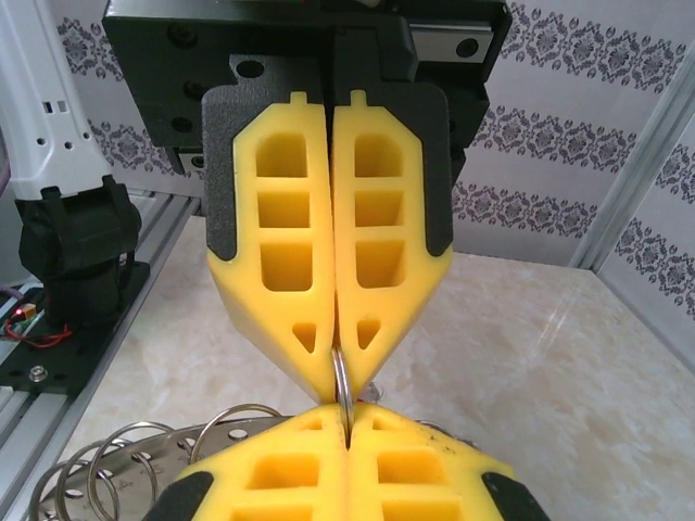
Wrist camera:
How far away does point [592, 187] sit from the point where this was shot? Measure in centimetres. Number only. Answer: 75.4
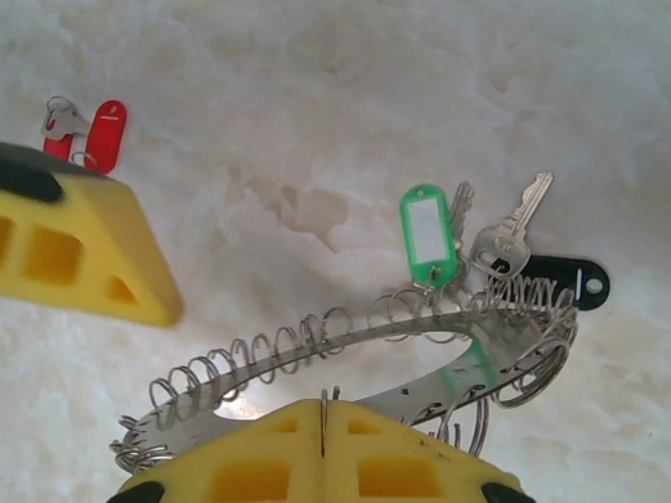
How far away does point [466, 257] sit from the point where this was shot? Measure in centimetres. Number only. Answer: 23.6
